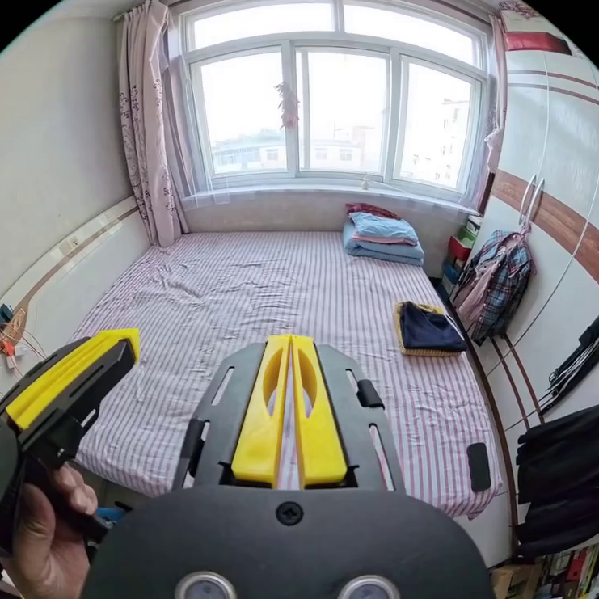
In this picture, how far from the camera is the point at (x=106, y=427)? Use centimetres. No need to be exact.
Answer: 64
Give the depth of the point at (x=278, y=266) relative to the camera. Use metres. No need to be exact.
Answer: 1.50
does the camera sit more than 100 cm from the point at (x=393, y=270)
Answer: Yes
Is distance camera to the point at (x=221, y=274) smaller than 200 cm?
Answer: Yes
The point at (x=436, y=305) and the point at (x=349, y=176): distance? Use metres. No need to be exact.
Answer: 1.36
